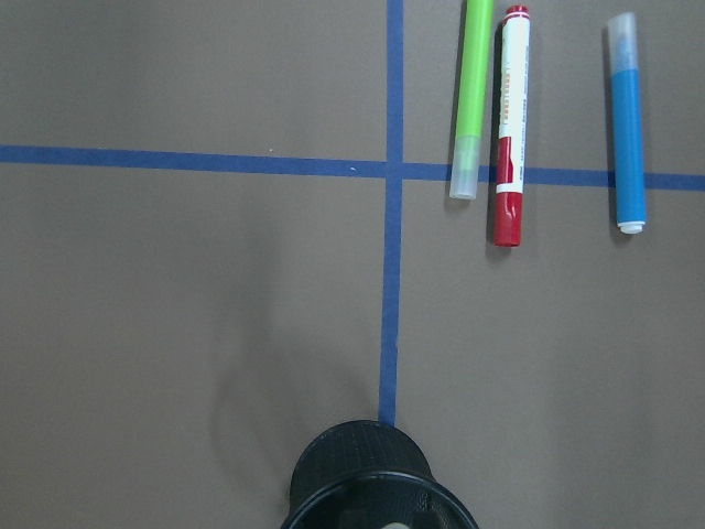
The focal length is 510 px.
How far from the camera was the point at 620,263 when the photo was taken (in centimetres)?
31.5

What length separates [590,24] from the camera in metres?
0.323

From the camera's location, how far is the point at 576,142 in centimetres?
31.8

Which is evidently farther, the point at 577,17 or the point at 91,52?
the point at 577,17

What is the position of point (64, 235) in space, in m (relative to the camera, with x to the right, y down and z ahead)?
(-0.167, -0.018, 0.295)

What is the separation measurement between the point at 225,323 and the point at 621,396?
0.242 m

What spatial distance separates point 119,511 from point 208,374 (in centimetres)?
9.1

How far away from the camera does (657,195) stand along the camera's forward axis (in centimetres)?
31.9

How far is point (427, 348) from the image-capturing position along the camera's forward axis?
0.305 metres

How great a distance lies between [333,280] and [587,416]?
174mm

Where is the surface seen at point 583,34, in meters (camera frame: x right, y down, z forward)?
(0.146, -0.146, 0.322)

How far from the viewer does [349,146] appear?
30.8cm

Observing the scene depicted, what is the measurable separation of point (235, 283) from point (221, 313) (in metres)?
0.019

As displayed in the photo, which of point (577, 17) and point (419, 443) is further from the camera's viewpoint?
point (577, 17)

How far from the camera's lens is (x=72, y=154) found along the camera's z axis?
11.74 inches

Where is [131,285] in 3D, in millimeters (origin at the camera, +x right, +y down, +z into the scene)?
(-128, 11, 296)

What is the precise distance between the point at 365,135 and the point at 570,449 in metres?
0.226

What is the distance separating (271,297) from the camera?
0.300 meters

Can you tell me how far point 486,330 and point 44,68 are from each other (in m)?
0.304

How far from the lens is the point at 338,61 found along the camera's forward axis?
311 mm
